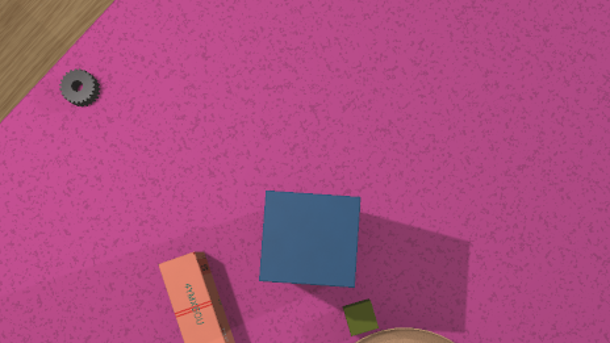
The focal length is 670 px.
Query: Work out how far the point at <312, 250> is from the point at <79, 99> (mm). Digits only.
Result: 303
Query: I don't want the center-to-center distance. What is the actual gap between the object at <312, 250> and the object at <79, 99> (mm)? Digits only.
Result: 207
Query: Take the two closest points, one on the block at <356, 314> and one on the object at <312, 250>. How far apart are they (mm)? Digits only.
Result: 24
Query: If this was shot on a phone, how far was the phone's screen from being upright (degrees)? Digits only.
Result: 83
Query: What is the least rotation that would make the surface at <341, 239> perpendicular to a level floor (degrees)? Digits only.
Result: 90
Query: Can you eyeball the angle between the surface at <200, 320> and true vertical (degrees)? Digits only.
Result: 90
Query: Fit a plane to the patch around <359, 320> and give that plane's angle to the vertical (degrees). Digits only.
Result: 90
